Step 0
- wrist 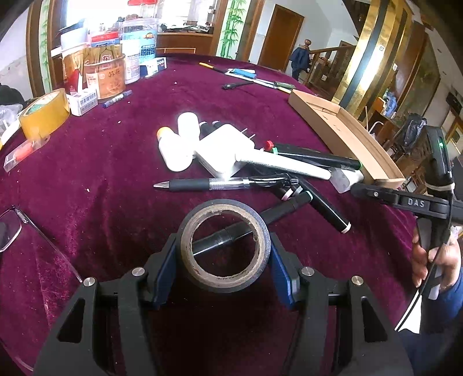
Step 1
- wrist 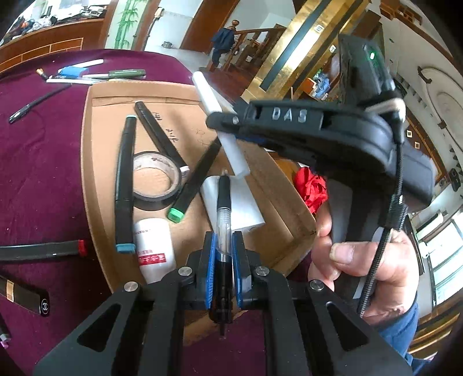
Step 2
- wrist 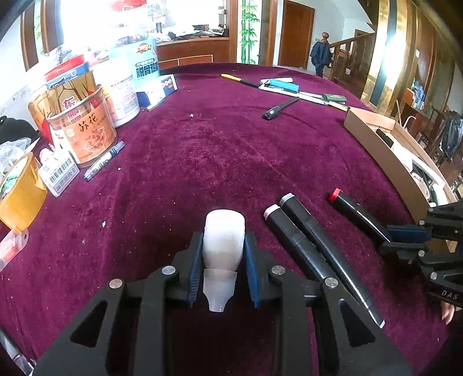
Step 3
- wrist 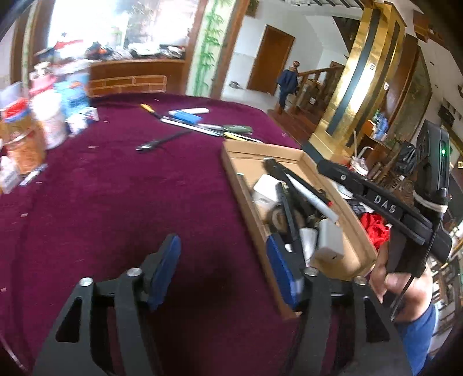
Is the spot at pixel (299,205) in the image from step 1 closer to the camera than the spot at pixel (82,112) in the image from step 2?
No.
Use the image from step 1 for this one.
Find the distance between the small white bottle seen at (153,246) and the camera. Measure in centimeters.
11.2
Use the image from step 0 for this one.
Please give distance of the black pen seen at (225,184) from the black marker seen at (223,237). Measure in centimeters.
5.5
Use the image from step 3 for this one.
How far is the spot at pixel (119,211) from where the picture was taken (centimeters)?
21.0
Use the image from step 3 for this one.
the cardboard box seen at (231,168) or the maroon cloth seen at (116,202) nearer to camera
maroon cloth
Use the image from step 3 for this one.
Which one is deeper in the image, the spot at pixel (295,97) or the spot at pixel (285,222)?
spot at pixel (295,97)
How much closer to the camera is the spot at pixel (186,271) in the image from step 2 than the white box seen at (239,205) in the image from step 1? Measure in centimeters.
8.4
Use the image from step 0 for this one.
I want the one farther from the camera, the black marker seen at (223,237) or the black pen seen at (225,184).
black pen
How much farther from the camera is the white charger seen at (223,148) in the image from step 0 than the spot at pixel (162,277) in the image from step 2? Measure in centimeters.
10.7
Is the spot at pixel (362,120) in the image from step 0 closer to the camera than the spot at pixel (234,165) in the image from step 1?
No.
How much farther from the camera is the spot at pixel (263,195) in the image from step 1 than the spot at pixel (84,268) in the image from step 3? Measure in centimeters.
9.3
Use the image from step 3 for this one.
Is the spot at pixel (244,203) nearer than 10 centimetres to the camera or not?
No.
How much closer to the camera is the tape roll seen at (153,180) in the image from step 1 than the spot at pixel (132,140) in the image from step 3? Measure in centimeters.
15.5
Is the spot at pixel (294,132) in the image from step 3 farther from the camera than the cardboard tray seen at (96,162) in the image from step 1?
Yes.
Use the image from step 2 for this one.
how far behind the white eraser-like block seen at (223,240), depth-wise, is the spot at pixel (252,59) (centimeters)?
92.4
